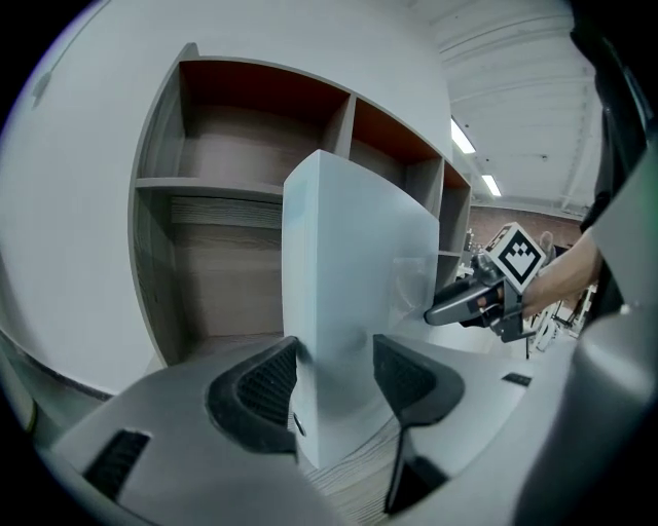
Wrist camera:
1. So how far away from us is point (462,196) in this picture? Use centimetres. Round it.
48 cm
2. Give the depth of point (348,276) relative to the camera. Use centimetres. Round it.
9 cm
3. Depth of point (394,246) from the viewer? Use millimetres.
111 mm
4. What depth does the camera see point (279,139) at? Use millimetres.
279 mm
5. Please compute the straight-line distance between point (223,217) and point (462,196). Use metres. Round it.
0.79 m
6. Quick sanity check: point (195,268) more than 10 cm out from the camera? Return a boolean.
true
